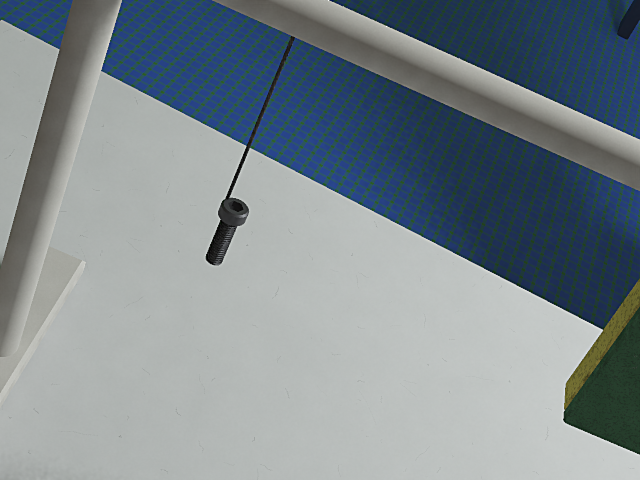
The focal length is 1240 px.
Kindly provide the distance between the spot at pixel (481,14) and the bolt near (226,228). Measure in centimeters. Use a full sentence.
=> The segment joining the spot at pixel (481,14) and the bolt near (226,228) has a length of 251.0 centimeters.
Depth comparison between the bolt near (226,228) and the spot at pixel (481,14): which is farther? Use a full sentence.
=> Out of the bolt near (226,228) and the spot at pixel (481,14), the one further from the camera is the spot at pixel (481,14).
How far is it from the spot at pixel (50,197) over to the spot at pixel (351,90) in centimeters? Use a full sentence.
=> The real-world distance between the spot at pixel (50,197) and the spot at pixel (351,90) is approximately 197.1 centimeters.
Would you say the spot at pixel (112,467) or the spot at pixel (441,68) is farther from the camera? Use a full sentence.
=> Of the spot at pixel (112,467) and the spot at pixel (441,68), the camera is farther from the spot at pixel (112,467).
Checking: how far is the spot at pixel (112,467) from the spot at pixel (25,234) in centimeters? Use a full sentence.
=> The 3D distance between the spot at pixel (112,467) and the spot at pixel (25,234) comes to 12.2 centimeters.
Tell me how far into the scene the spot at pixel (41,238) sits, measured from the camera. Measure in centimeters. Use a full sentence.
=> From the lens, the spot at pixel (41,238) is about 55.0 centimeters away.
So how far away from us is the spot at pixel (351,90) in this picture in centimeters? Use a full sentence.
=> The range from the camera to the spot at pixel (351,90) is 247.6 centimeters.
